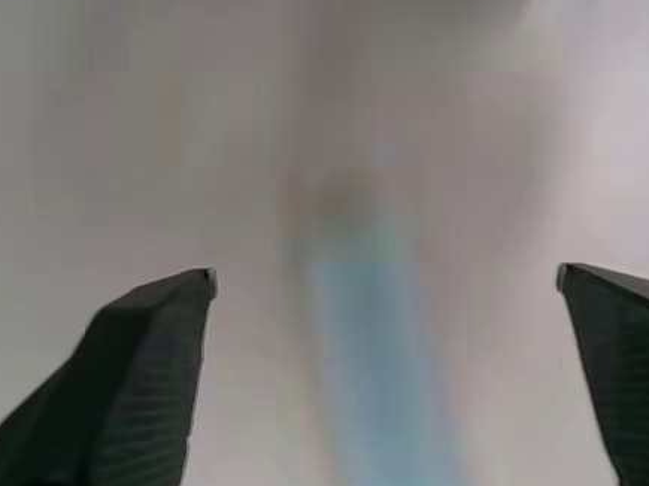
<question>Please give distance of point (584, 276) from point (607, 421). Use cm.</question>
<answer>2.3 cm</answer>
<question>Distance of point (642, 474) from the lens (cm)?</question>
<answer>7.2 cm</answer>
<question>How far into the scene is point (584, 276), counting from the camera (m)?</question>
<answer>0.093 m</answer>
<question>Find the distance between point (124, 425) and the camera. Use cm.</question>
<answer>6.5 cm</answer>
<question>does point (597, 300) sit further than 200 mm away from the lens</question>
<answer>nope</answer>
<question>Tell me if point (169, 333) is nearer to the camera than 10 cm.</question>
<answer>yep</answer>
